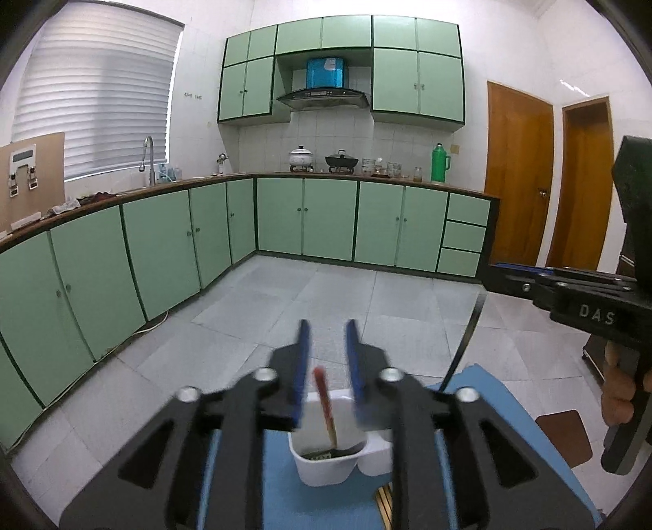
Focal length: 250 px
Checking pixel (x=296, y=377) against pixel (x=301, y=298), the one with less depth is pixel (x=296, y=377).
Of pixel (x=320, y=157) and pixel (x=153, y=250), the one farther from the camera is pixel (x=320, y=157).
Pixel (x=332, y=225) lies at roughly 7 feet from the camera.
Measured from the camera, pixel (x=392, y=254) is 7 feet away.
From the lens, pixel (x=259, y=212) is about 7 feet away.
